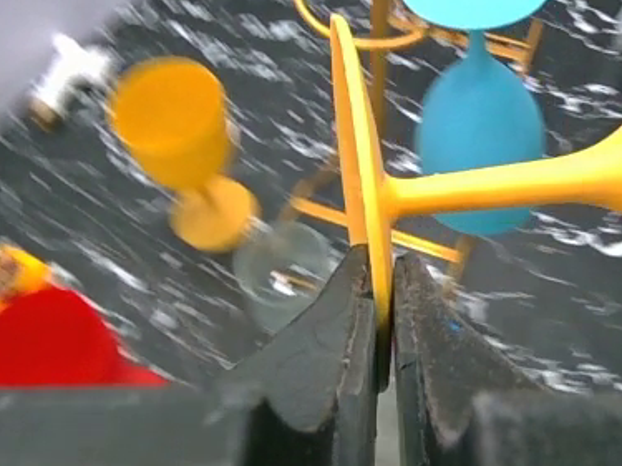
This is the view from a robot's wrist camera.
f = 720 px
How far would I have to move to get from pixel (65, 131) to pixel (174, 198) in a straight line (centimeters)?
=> ~14.7 centimeters
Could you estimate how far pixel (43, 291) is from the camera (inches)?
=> The depth is 18.8 inches.
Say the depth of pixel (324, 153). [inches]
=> Somewhere near 27.7 inches.
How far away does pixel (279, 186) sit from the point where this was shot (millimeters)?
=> The depth is 692 millimeters.
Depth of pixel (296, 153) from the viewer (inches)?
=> I'd say 27.9 inches.
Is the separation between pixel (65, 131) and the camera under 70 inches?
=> Yep
